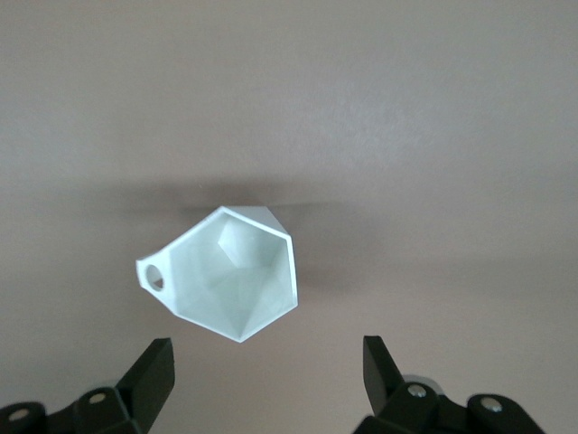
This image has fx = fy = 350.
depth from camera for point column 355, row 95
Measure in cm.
Its depth is about 29.0cm.

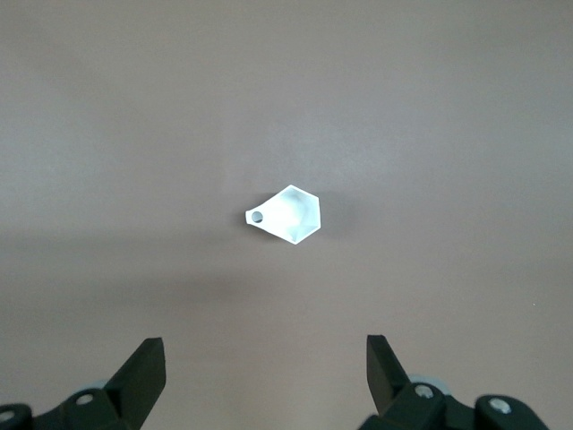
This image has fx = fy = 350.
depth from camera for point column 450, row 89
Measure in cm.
Its depth is about 59.1cm.

